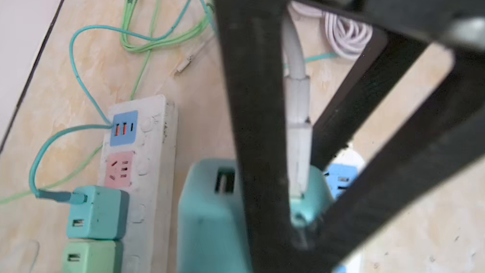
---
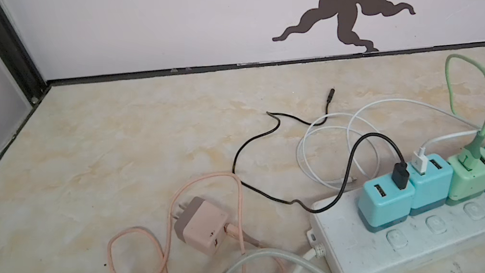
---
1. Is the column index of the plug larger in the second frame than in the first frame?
yes
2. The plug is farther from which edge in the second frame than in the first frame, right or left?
left
